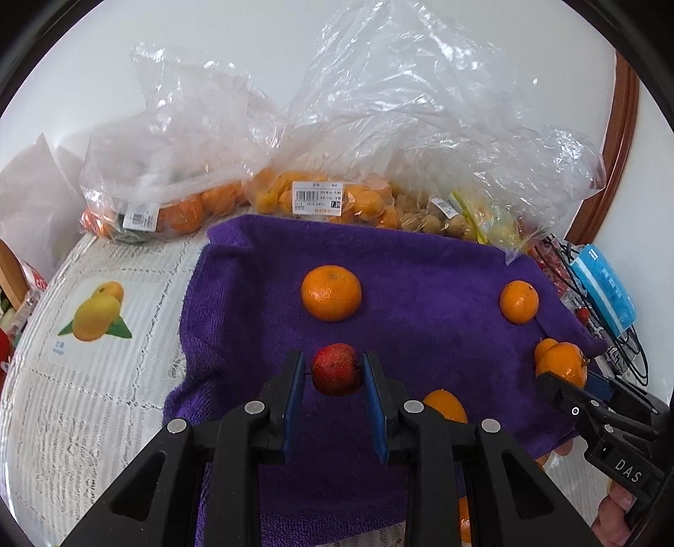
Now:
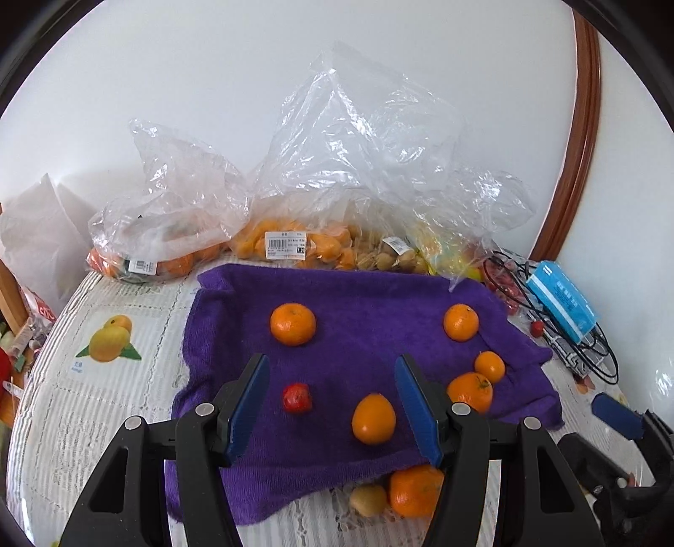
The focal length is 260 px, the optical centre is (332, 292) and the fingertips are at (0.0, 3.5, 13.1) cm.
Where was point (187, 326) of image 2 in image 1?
[188, 293]
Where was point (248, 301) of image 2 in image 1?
[272, 260]
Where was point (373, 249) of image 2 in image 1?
[421, 209]
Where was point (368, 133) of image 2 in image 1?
[443, 53]
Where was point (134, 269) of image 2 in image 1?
[129, 225]
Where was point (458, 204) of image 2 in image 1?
[532, 162]
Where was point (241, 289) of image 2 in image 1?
[263, 245]
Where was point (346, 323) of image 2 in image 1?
[395, 294]
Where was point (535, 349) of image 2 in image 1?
[590, 339]
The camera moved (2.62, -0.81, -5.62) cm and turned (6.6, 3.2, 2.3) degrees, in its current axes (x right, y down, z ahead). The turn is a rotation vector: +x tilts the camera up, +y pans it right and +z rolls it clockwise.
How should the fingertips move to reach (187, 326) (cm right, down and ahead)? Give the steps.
In image 1: (188, 293)
Lens distortion: too large to triangulate
Depth by eye ~ 18.5 cm
Right of the camera ~ -11.7 cm
Down from the camera ~ 2.7 cm
Offset = (right, down, depth) - fingertips = (-11.7, 2.7, 18.5) - (0.0, 3.5, 13.1) = (-11.7, -0.8, 5.4) cm
Between the fingers? no
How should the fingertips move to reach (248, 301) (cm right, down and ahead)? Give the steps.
In image 1: (272, 260)
Lens distortion: small
Corrected for the turn = (272, 260) rotated by (-6.6, -3.2, -2.3) degrees = (256, 293)
Disparity in x = 256 - 248 = 8 px, too small to triangulate
Depth by eye ~ 25.6 cm
Right of the camera ~ -8.5 cm
Down from the camera ~ 0.9 cm
Offset = (right, down, depth) - fingertips = (-8.5, 0.9, 25.6) - (0.0, 3.5, 13.1) = (-8.5, -2.6, 12.5) cm
Between the fingers? no
